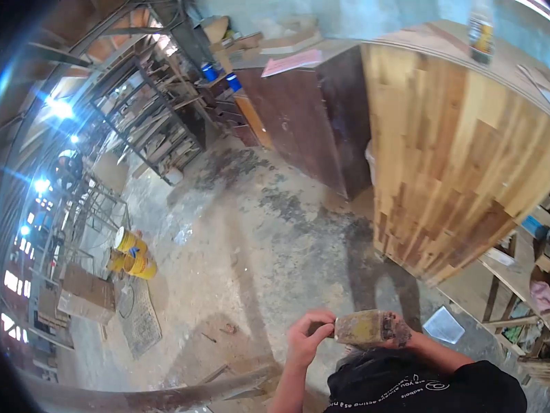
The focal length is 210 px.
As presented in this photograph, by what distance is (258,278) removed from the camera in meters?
1.785

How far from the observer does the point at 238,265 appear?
76.74 inches

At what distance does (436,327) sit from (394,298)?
429 millimetres

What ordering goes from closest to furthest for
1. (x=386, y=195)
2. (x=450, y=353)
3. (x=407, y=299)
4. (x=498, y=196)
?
1. (x=450, y=353)
2. (x=498, y=196)
3. (x=386, y=195)
4. (x=407, y=299)

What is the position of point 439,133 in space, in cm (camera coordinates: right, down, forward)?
(39.0, -18.6, 37.3)

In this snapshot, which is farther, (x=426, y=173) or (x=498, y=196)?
(x=426, y=173)

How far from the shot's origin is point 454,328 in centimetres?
86.0

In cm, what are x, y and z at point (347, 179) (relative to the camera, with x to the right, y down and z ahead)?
(55.3, -20.9, 155.2)

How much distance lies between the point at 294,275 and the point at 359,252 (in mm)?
558

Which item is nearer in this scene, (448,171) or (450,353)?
(450,353)

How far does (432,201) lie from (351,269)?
105.7 centimetres

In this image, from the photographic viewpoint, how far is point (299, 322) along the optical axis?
1.124 feet

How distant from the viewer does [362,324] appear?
0.284 m

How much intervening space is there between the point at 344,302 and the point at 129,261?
2.647 m

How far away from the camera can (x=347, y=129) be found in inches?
48.60

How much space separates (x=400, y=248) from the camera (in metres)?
1.061

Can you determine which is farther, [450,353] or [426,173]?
[426,173]

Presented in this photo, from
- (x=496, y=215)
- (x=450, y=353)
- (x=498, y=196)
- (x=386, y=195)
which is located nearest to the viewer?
(x=450, y=353)

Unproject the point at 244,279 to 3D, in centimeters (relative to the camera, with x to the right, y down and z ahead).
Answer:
(-29.8, 67.2, 185.6)

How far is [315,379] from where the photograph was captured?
117.4 cm

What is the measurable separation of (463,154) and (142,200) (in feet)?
15.140

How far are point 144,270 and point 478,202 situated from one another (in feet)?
10.351

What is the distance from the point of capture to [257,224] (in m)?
2.102
